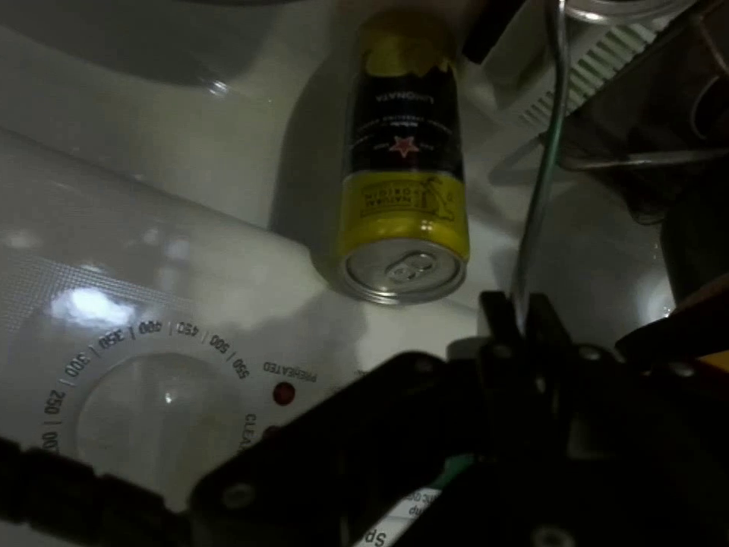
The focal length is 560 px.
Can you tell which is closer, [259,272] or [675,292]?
[259,272]

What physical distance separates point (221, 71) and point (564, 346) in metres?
0.250

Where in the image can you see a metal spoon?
(543, 175)

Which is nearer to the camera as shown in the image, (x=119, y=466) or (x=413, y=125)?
(x=119, y=466)

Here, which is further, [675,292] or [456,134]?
[675,292]

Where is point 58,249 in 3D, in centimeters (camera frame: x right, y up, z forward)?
(-10.4, 0.8, 20.1)

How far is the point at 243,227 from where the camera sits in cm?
24.1

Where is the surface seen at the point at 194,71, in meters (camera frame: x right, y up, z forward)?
(-0.088, 0.106, 0.302)

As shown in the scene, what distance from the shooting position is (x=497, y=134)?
35.6cm

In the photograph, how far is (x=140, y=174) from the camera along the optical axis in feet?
0.892

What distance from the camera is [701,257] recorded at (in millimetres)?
301

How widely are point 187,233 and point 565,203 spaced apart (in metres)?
0.289

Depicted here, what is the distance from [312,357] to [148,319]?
6.7 cm

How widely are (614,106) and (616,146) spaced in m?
0.031

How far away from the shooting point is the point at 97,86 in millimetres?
278

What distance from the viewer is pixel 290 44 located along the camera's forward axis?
30.6cm

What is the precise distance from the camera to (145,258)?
21.4 cm

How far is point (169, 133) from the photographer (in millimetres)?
291
